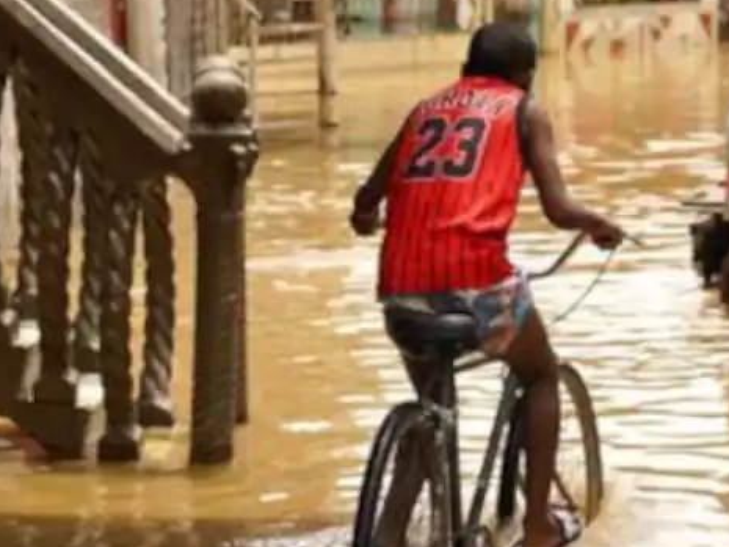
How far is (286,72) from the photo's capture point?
3205 cm

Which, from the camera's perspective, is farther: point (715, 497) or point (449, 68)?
point (449, 68)

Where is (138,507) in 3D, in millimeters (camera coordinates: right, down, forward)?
(-678, 703, 8309)

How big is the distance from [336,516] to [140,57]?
1157 centimetres

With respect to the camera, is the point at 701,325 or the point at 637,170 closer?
the point at 701,325

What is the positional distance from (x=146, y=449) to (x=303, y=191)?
9.28 metres

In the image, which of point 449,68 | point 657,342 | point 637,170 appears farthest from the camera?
point 449,68

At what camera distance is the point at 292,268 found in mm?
14107

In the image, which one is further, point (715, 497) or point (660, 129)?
point (660, 129)

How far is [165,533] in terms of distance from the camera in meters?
7.96

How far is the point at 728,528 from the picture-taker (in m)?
7.95

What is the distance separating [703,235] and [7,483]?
5.15m

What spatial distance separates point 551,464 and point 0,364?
8.23 feet

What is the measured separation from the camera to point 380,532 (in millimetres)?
6586

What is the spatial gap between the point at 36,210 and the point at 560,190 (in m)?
2.59

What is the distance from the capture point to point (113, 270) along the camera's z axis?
8.85 m

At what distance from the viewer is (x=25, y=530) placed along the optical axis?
8065mm

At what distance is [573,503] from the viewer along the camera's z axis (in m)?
7.77

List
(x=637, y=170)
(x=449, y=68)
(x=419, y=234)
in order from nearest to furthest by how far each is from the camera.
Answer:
(x=419, y=234) → (x=637, y=170) → (x=449, y=68)

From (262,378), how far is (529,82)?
358 cm

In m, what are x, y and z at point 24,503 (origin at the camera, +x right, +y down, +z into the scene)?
(-1.03, 0.70, 8.42)

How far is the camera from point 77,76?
865 cm

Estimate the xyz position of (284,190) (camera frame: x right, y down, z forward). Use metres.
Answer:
(-0.53, -0.56, 18.47)
